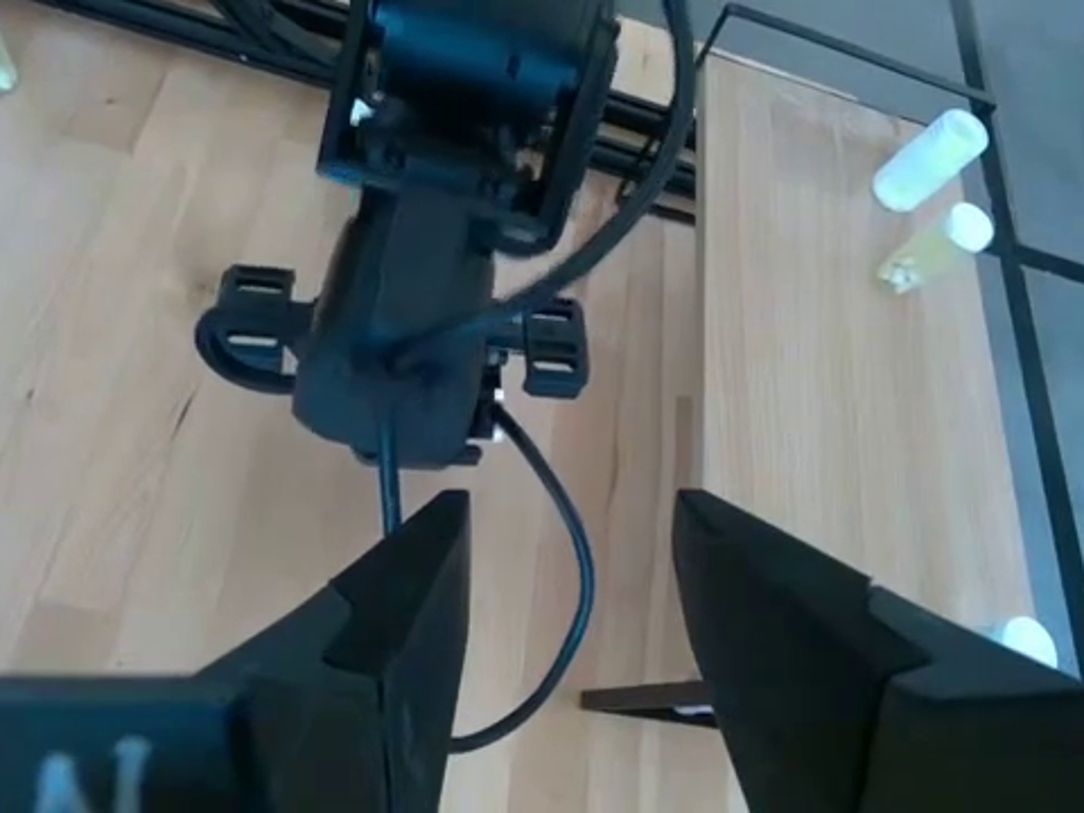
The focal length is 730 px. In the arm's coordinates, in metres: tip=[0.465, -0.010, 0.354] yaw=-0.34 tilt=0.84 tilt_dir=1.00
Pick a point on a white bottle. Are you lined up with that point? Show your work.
White bottle: at (949, 145)
Going straight down, the gripper lands at: (356, 688)
Gap right in the picture ≈ 0.307 m
Gap up in the picture ≈ 0.293 m
Picture right, in the arm's axes = (cos(yaw), sin(yaw)) = (cos(-0.34), sin(-0.34)) = (0.943, -0.333)
Picture up, in the arm's axes = (-sin(yaw), cos(yaw)) = (0.333, 0.943)
Move = gap right · picture right + gap up · picture up = 0.307 · (0.943, -0.333) + 0.293 · (0.333, 0.943) = (0.387, 0.174) m
Goal = tip + move = (0.465, -0.010) + (0.387, 0.174) = (0.852, 0.164) m
Distance to move = √(0.387² + 0.174²) = 0.424 m
Lined up (within 0.02 m)? 0.424 ≥ 0.02, so no
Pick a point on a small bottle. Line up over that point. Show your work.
Small bottle: at (958, 235)
Going straight down, the gripper lands at: (356, 688)
Gap right in the picture ≈ 0.290 m
Gap up in the picture ≈ 0.223 m
Picture right, in the arm's axes = (cos(yaw), sin(yaw)) = (cos(-0.34), sin(-0.34)) = (0.943, -0.333)
Picture up, in the arm's axes = (-sin(yaw), cos(yaw)) = (0.333, 0.943)
Move = gap right · picture right + gap up · picture up = 0.290 · (0.943, -0.333) + 0.223 · (0.333, 0.943) = (0.348, 0.114) m
Goal = tip + move = (0.465, -0.010) + (0.348, 0.114) = (0.813, 0.104) m
Distance to move = √(0.348² + 0.114²) = 0.366 m
Lined up already (within 0.02 m)? 0.366 ≥ 0.02, so no
